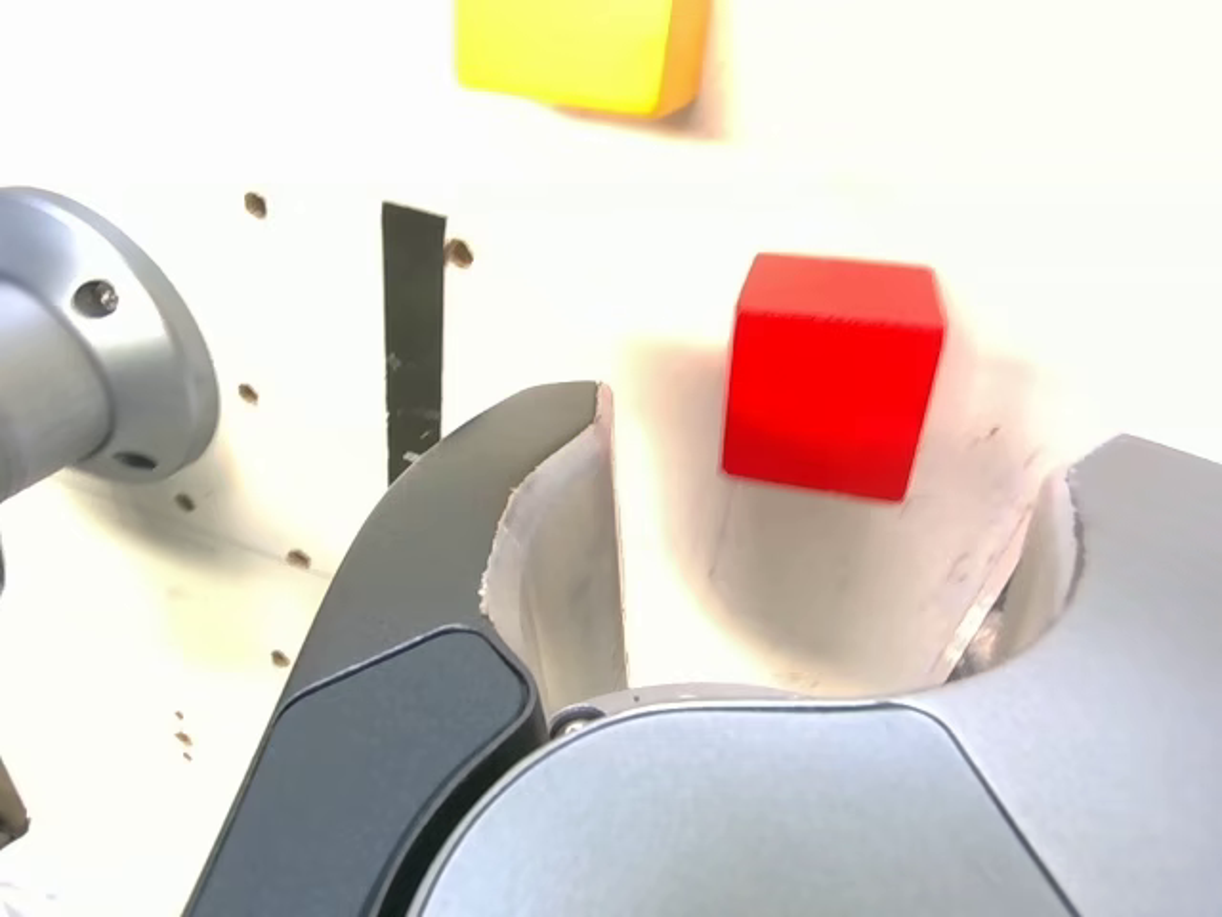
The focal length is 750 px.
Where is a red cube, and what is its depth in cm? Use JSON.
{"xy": [837, 373], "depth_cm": 14.8}
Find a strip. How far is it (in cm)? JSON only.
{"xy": [411, 335], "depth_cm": 22.0}
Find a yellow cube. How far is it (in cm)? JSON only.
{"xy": [573, 48], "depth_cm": 13.1}
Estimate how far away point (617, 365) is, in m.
0.206
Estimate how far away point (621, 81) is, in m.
0.131
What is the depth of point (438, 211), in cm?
19.8
